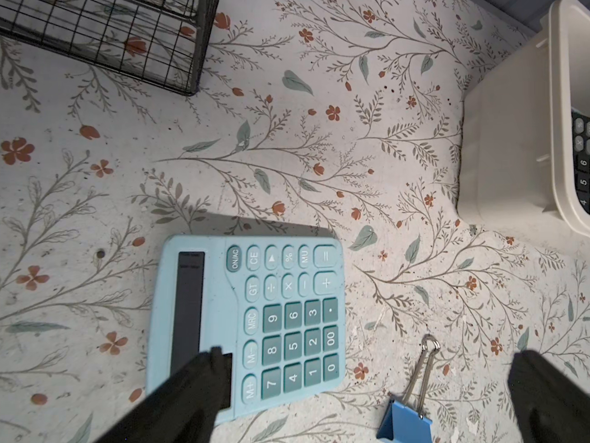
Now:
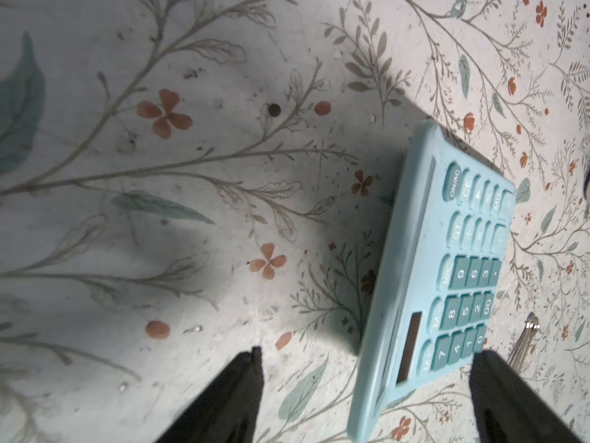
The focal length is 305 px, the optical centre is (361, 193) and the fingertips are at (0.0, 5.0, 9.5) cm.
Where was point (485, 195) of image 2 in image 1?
[284, 256]
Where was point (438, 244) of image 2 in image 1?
[234, 302]
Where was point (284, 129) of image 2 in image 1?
[111, 262]
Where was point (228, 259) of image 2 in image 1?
[83, 347]
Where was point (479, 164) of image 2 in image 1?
[271, 237]
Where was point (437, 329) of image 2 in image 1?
[258, 364]
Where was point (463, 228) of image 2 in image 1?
[262, 285]
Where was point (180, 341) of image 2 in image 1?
[55, 404]
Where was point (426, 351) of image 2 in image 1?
[246, 383]
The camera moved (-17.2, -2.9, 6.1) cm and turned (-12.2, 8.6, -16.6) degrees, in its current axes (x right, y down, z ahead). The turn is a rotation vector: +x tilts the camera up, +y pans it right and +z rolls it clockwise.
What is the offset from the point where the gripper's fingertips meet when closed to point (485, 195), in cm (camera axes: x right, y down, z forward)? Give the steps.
In image 1: (284, 256)
Lens distortion: small
With the camera's turn undone = (284, 256) rotated by (12.2, -8.6, 16.6) degrees = (229, 160)
Shift in x = 229 - 485 = -256 px
Pixels from centre = 229 - 361 = -132 px
Depth = (focal length * move right - pixels from centre * move ahead) / shift = (305 * (-17.2) - (-132) * 6.1) / (-256) = (-5246 - (-805.2)) / (-256) = -4440.8 / (-256) = 17.3 cm
Right of the camera = (x - centre x) * depth / focal length = (485 - 361) * 17.3 / 305 = 7.0 cm
Down from the camera = (y - centre y) * depth / focal length = (195 - 193) * 17.3 / 305 = 0.1 cm
From the fingertips = (right, down, depth) - fingertips = (7.0, 0.1, 17.3) - (0.0, 5.0, 9.5) = (7.0, -4.9, 7.8) cm
Would the fingertips close on that exact spot? no
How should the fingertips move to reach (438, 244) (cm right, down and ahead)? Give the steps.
In image 1: (234, 302)
Lens distortion: small
With the camera's turn undone = (234, 302) rotated by (12.2, -8.6, 16.6) degrees = (165, 191)
Shift in x = 165 - 438 = -273 px
Pixels from centre = 165 - 361 = -196 px
Depth = (focal length * move right - pixels from centre * move ahead) / shift = (305 * (-17.2) - (-196) * 6.1) / (-273) = (-5246 - (-1195.6)) / (-273) = -4050.4 / (-273) = 14.8 cm
Right of the camera: about 3.7 cm
Down from the camera: about 2.3 cm
From the fingertips = (right, down, depth) - fingertips = (3.7, 2.3, 14.8) - (0.0, 5.0, 9.5) = (3.7, -2.7, 5.3) cm
Would the fingertips close on that exact spot? no
